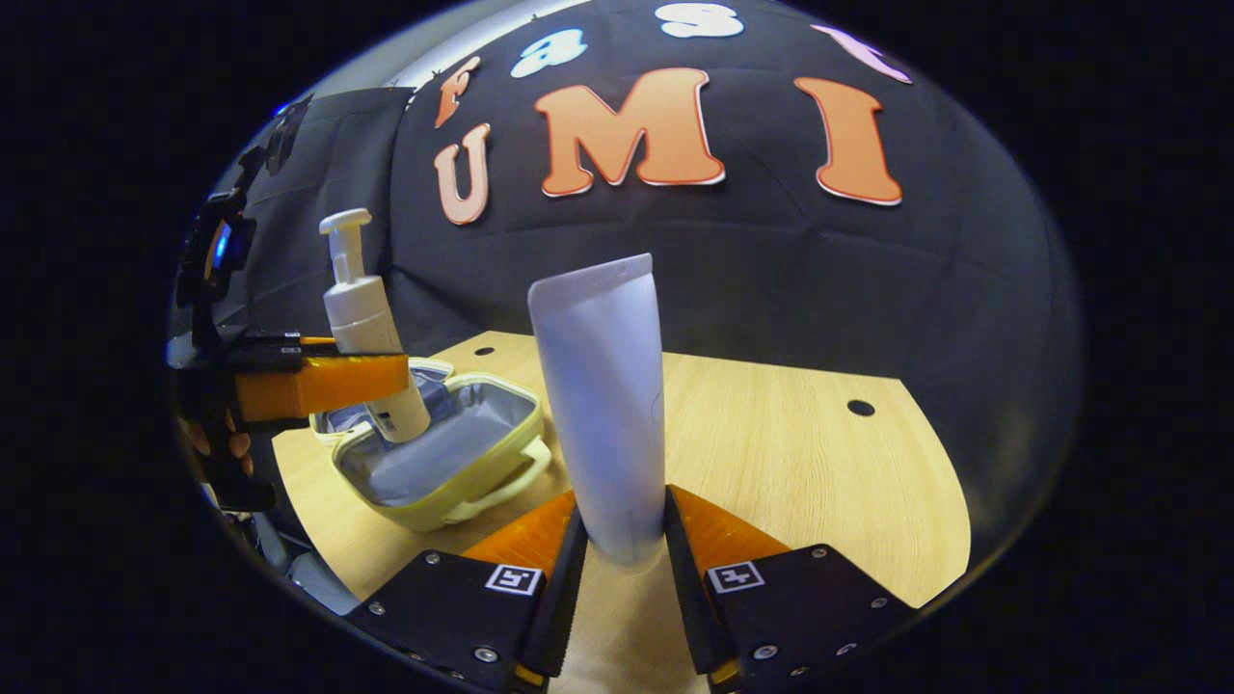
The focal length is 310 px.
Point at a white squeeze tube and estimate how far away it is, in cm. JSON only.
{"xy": [593, 306], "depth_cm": 7.6}
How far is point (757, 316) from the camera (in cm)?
53.3
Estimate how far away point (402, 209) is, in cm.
76.1
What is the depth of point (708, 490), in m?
0.308
